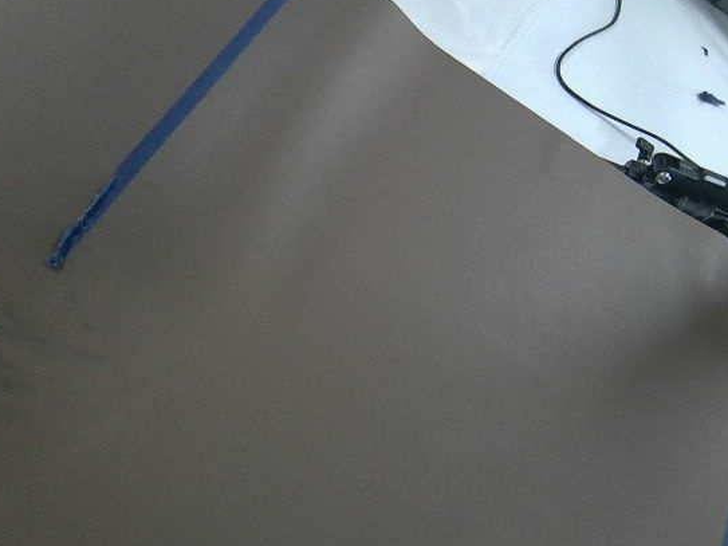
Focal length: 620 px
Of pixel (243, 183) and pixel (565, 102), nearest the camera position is pixel (243, 183).
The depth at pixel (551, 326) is 14.7 in.
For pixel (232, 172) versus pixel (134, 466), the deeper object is pixel (232, 172).
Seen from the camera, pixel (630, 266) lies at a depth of 15.9 in.
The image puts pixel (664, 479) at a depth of 14.2 in.
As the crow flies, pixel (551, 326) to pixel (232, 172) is 8.1 in.
